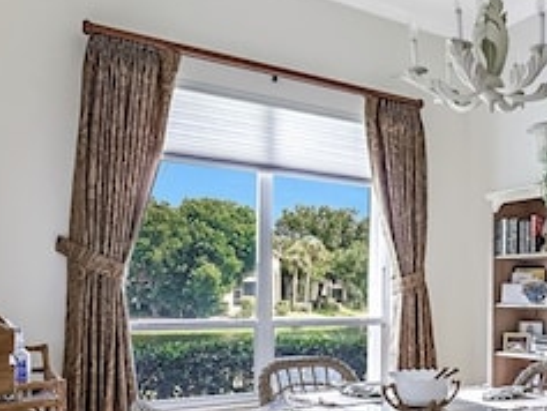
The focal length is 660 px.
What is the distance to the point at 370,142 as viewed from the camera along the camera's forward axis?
15.4 ft

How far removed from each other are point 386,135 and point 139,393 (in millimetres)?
2304

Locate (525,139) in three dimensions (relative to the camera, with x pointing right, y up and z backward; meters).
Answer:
(1.81, 0.49, -4.62)

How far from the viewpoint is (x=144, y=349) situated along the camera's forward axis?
416 cm

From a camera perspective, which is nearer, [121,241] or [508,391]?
[508,391]

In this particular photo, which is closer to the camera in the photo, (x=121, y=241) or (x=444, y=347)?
(x=121, y=241)

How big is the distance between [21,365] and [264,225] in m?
1.76

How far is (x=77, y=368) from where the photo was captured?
12.4ft

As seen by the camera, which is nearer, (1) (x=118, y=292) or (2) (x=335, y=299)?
(1) (x=118, y=292)

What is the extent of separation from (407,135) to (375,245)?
0.83m

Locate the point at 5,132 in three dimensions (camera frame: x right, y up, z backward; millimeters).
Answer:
(-1283, 333, -3947)

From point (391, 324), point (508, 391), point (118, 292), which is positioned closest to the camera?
point (508, 391)

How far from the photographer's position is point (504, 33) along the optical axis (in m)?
2.64

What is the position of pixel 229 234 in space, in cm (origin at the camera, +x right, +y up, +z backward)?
(-24, -20, -442)

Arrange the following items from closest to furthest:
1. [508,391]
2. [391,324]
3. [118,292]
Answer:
[508,391], [118,292], [391,324]

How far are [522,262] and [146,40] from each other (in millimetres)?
2726

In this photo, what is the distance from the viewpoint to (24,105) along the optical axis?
3.99 m

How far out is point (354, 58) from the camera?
4760mm

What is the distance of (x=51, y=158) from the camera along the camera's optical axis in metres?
4.01

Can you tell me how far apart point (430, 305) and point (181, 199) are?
6.09 feet

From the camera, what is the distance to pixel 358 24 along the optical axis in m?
4.80

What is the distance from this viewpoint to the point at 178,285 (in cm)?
426

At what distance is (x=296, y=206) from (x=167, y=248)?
88 centimetres
